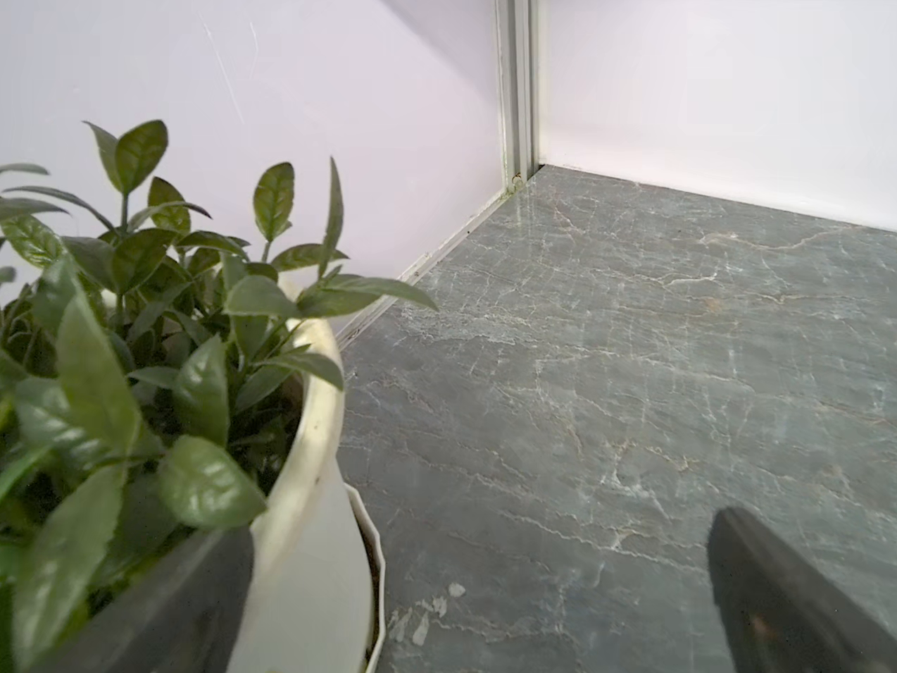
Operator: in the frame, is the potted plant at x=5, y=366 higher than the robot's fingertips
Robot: Yes.
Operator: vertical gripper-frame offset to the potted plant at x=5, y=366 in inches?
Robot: Up by 1.1 in.
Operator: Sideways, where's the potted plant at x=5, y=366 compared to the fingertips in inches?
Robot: Left by 3.7 in.
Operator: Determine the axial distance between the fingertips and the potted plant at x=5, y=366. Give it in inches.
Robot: About 0.7 in.
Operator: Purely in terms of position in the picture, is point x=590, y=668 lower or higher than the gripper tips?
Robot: Lower.
